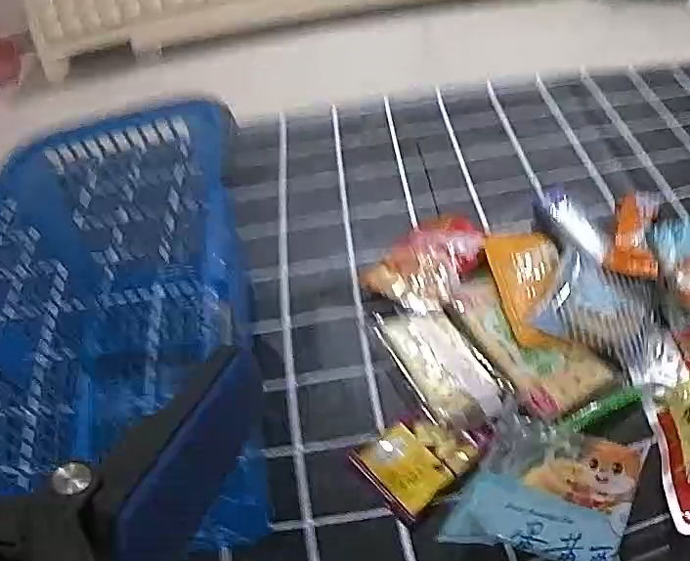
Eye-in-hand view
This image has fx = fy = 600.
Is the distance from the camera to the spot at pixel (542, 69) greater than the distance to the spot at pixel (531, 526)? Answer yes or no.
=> Yes.
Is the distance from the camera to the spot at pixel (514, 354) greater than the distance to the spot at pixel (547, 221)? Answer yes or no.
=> No.
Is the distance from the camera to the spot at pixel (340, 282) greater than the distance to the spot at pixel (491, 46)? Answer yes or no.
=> No.
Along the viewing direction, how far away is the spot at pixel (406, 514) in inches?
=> 11.9 in.
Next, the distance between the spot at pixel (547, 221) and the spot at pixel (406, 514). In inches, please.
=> 8.9 in.
